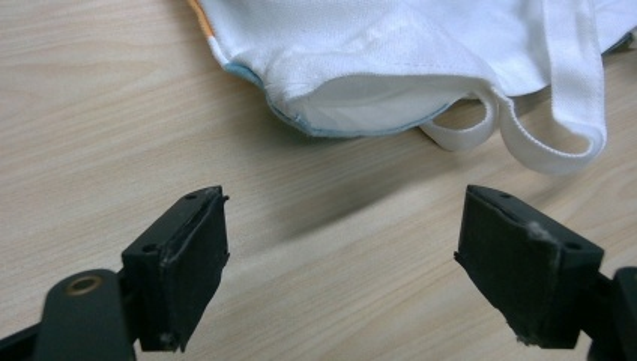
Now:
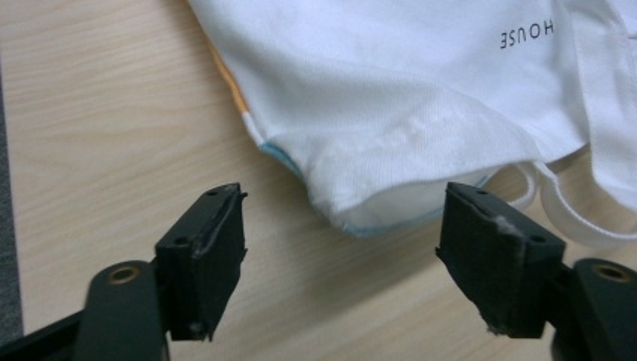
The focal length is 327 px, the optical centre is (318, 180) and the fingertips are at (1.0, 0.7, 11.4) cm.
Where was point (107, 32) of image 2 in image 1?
out of view
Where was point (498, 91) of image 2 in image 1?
[465, 34]
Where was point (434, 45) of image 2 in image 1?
out of view
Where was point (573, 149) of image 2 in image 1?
[534, 89]
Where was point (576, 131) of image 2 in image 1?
[538, 74]
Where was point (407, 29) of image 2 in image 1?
out of view
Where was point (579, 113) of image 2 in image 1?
[542, 58]
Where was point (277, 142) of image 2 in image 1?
[239, 58]
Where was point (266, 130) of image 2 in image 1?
[231, 51]
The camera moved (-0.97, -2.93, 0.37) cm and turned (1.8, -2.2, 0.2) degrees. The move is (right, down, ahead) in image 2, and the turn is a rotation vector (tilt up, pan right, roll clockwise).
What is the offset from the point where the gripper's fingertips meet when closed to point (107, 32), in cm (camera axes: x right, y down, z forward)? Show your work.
In image 1: out of view, so can't triangulate
Depth by eye ≈ 20.4 cm
Right of the camera ≈ -13.3 cm
Down from the camera ≈ -9.4 cm
From the fingertips = (right, down, depth) - fingertips = (-13.3, -9.4, 20.4) - (1.0, 0.7, 11.4) = (-14.3, -10.1, 9.0) cm
If I closed now, would that point be between the fingertips? no
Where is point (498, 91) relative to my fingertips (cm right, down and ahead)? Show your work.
In image 1: (465, 34)
Lens distortion: small
Corrected for the turn = (465, 34) rotated by (-1.8, 2.2, -0.2) degrees = (478, 43)
Disparity in y = 43 - 91 = -48 px
Pixels from centre = 43 - 180 = -137 px
Depth = (focal length · move down - pixels from centre · move ahead) / disparity = (327 · (-2.93) - (-137) · 0.37) / (-48) = (-958.11 - (-50.69)) / (-48) = -907.42 / (-48) = 18.9 cm
Right of the camera = (x - centre x) · depth / focal length = (498 - 318) · 18.9 / 327 = 10.4 cm
Down from the camera = (y - centre y) · depth / focal length = (91 - 180) · 18.9 / 327 = -5.1 cm
From the fingertips = (right, down, depth) - fingertips = (10.4, -5.1, 18.9) - (1.0, 0.7, 11.4) = (9.4, -5.8, 7.5) cm
If I closed now, would that point be between the fingertips? no
